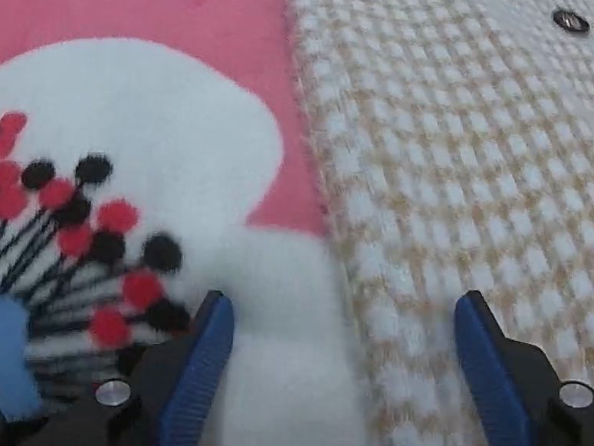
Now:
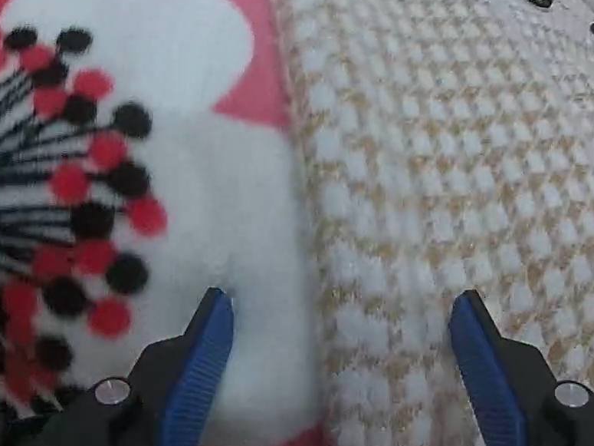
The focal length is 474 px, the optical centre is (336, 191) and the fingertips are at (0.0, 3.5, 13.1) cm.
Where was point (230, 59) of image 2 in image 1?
[257, 165]
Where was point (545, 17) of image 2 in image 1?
[583, 45]
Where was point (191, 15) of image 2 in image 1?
[212, 118]
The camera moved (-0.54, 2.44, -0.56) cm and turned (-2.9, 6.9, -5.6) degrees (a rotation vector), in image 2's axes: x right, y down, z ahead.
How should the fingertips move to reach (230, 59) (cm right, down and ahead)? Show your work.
Same point in image 1: (257, 165)
Lens distortion: too large to triangulate
Estimated depth ≈ 14.4 cm
Right of the camera ≈ -3.4 cm
Down from the camera ≈ -4.2 cm
From the fingertips = (right, down, depth) - fingertips = (-3.4, -4.2, 14.4) - (0.0, 3.5, 13.1) = (-3.4, -7.7, 1.3) cm
Between the fingers? no
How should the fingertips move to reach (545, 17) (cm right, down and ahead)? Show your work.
Same point in image 1: (583, 45)
Lens distortion: too large to triangulate
Estimated depth ≈ 28.0 cm
Right of the camera ≈ 14.0 cm
Down from the camera ≈ -11.6 cm
From the fingertips = (right, down, depth) - fingertips = (14.0, -11.6, 28.0) - (0.0, 3.5, 13.1) = (14.0, -15.1, 14.9) cm
Between the fingers? no
